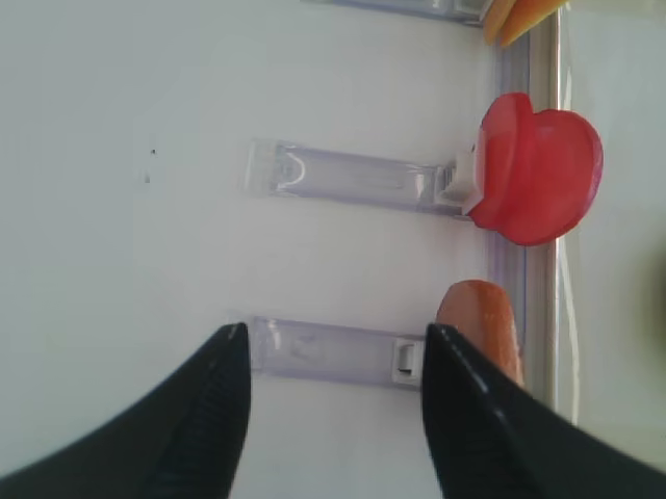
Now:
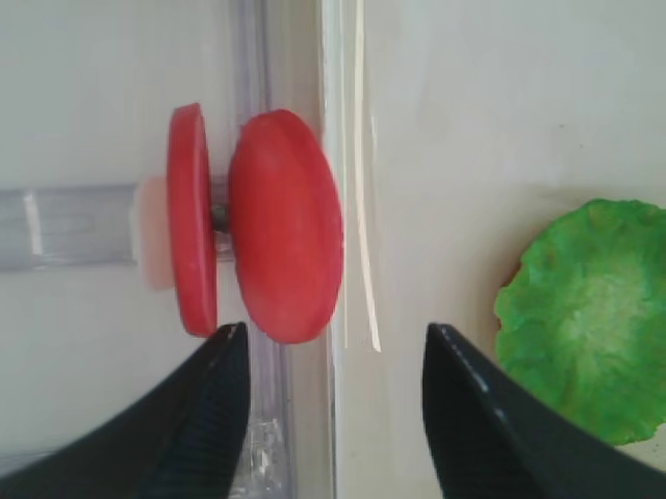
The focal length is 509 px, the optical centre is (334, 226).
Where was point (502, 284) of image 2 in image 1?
out of view
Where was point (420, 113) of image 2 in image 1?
[608, 150]
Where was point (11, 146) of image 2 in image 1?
[364, 130]
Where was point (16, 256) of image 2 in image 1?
[353, 191]
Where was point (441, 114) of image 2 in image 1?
[622, 153]
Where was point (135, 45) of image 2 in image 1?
[440, 88]
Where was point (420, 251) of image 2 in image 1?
[609, 239]
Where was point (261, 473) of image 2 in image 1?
hidden
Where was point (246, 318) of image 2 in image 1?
[485, 262]
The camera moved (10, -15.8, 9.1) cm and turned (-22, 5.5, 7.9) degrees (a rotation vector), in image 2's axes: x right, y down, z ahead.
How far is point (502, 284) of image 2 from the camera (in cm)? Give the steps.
Same point in image 1: out of view, so can't triangulate
Estimated depth ≈ 25.3 cm
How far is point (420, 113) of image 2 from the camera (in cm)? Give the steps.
Same point in image 1: (608, 150)
Lens distortion: small
Corrected for the turn = (608, 150) rotated by (22, -5.5, -7.9) degrees = (556, -104)
Disparity in y = -104 - 113 = -217 px
Pixels from centre = -104 - 226 = -330 px
Depth = (focal length * move down - pixels from centre * move ahead) / disparity = (509 * (-15.8) - (-330) * 9.1) / (-217) = (-8042.2 - (-3003)) / (-217) = -5039.2 / (-217) = 23.2 cm
